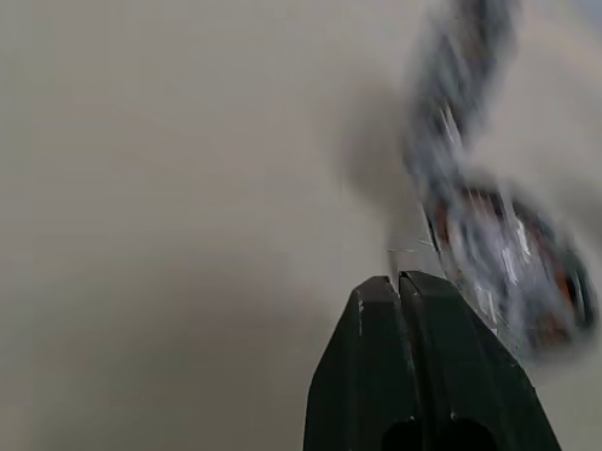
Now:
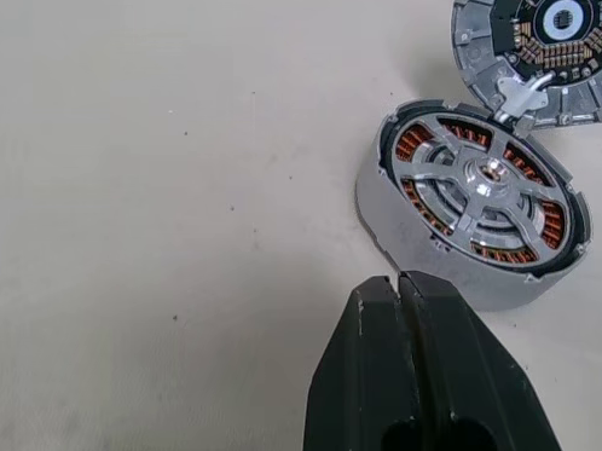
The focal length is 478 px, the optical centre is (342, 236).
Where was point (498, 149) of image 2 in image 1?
moved
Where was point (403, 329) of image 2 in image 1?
on the gripper
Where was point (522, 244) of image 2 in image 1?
moved
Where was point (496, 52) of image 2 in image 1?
moved
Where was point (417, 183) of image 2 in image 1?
moved
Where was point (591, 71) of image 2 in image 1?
moved
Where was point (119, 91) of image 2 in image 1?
[172, 111]
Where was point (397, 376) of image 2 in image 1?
on the gripper
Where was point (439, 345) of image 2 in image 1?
on the gripper
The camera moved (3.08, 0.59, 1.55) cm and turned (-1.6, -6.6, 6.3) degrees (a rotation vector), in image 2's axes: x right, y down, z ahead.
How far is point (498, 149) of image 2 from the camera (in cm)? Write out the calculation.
In image 1: it moved, so can't triangulate
Estimated depth ≈ 19.1 cm
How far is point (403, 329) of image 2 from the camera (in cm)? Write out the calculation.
In image 1: it moves with the camera, so can't triangulate
Estimated depth ≈ 7.5 cm
